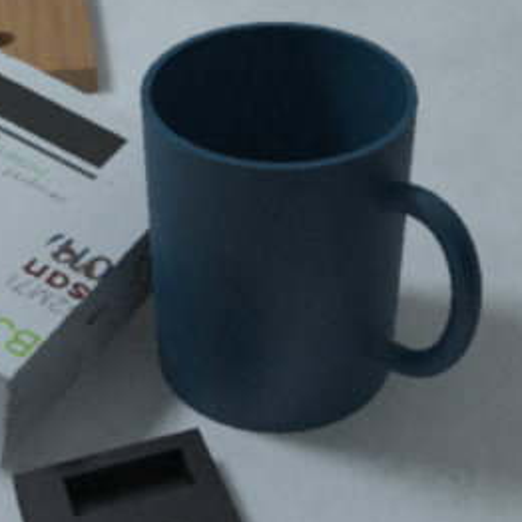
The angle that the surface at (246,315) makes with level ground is 90°.
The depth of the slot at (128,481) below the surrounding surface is 0.4 inches.
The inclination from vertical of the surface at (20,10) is 90°.
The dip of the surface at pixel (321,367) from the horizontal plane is 90°.
